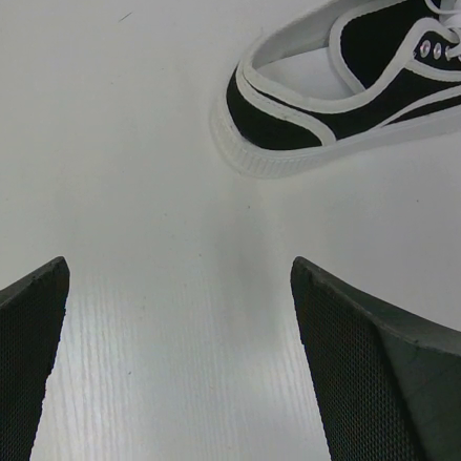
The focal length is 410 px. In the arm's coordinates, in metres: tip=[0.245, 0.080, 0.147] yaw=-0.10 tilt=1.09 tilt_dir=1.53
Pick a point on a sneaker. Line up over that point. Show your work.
Sneaker: at (412, 56)
Going straight down, the gripper lands at: (205, 284)
Error right in the image ≈ 0.118 m
Error up in the image ≈ 0.113 m
Image right, in the arm's axes = (cos(yaw), sin(yaw)) = (cos(-0.10), sin(-0.10)) = (0.995, -0.100)
Image up, in the arm's axes = (-sin(yaw), cos(yaw)) = (0.100, 0.995)
Move = error right × image right + error up × image up = 0.118 × (0.995, -0.100) + 0.113 × (0.100, 0.995) = (0.129, 0.101) m
New position = tip + move = (0.245, 0.080) + (0.129, 0.101) = (0.374, 0.181) m
Length of the move = √(0.129² + 0.101²) = 0.164 m
Lined up already (within 0.02 m)? 0.164 ≥ 0.02, so no
